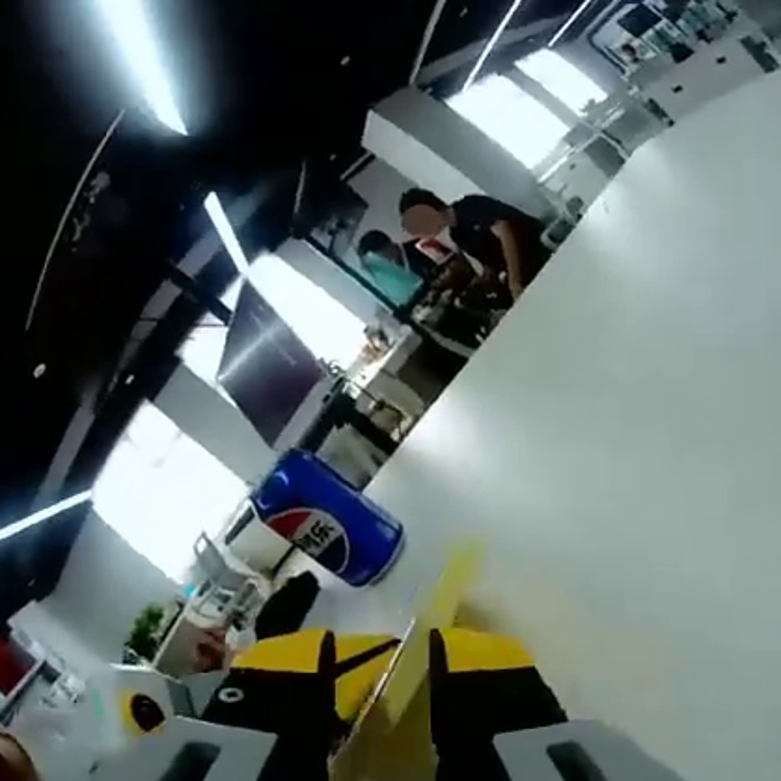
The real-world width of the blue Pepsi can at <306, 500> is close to 5.7 cm.
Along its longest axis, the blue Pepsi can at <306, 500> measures 10.7 cm.
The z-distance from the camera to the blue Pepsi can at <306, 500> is 26.5 cm.
